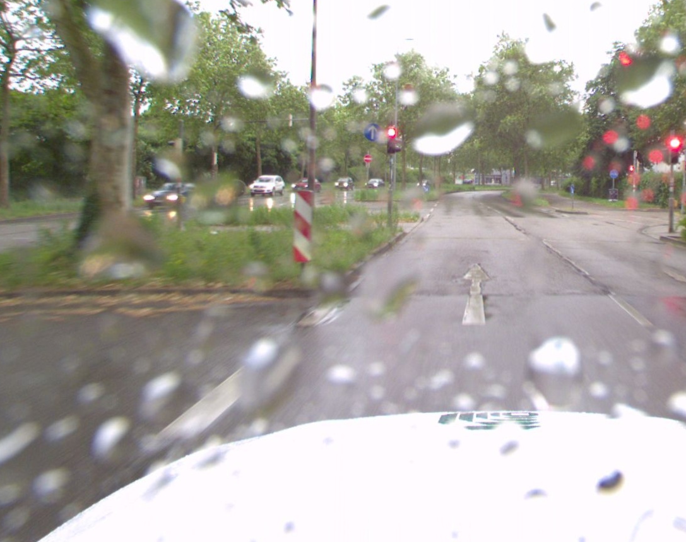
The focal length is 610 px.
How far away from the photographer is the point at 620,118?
4844cm

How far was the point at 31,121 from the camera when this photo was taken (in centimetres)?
3683

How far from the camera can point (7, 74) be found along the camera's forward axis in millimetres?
27635

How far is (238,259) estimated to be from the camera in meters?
10.6

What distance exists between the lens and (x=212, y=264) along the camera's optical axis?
934 cm

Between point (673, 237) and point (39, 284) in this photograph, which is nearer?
point (39, 284)

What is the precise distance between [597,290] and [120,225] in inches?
303

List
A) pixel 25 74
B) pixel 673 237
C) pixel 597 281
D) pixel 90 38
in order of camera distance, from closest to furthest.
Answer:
pixel 597 281 → pixel 90 38 → pixel 673 237 → pixel 25 74

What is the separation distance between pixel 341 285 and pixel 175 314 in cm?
224

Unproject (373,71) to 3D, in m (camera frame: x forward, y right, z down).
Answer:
(54.16, 2.95, -17.71)

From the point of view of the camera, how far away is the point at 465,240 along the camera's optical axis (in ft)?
50.1

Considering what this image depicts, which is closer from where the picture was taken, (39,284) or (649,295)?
(649,295)

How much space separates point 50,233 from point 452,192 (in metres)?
63.2

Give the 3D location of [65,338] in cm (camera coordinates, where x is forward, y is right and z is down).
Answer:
(698, -261, 59)

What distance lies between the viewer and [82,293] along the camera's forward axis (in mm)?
9600

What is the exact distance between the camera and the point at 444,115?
171 feet

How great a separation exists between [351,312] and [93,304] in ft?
11.6

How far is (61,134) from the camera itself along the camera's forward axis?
1508 inches

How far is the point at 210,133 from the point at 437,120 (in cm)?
1867

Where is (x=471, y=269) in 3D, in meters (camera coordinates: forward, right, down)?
(10.34, 2.24, -0.01)

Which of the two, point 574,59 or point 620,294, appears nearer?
point 620,294

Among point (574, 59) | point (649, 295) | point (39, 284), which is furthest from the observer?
point (574, 59)

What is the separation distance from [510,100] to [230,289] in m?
44.4
